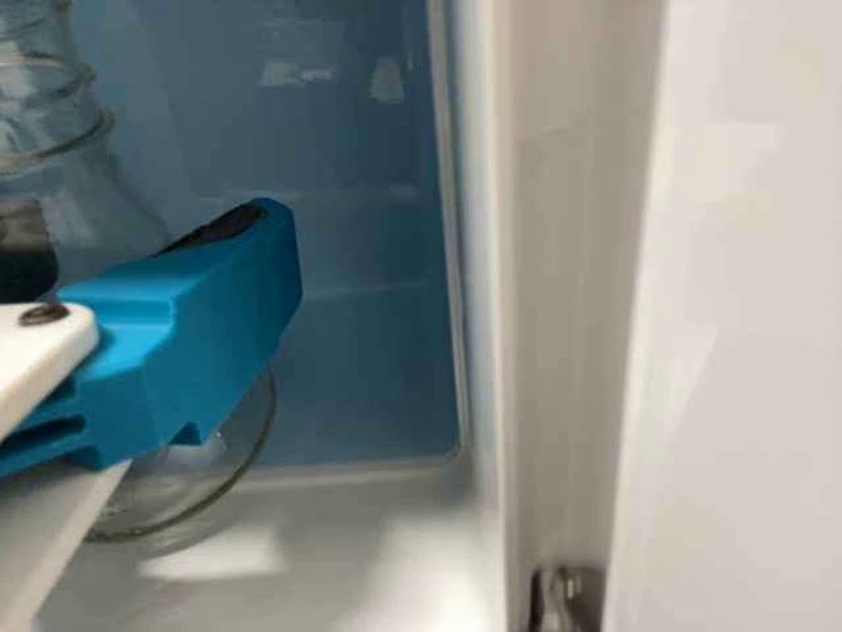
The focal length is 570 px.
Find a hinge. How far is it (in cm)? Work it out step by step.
Pixel: (569, 593)
Endpoints: (532, 599), (603, 599)
Size in the image = 603 − 532 = 71 px
True size ≈ 1.2 cm
Depth = focal length × true size / size in the image = 570 × 1.2 / 71 = 9.6 cm
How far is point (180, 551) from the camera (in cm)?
16.3
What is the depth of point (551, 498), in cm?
8.6
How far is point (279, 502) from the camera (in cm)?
17.6
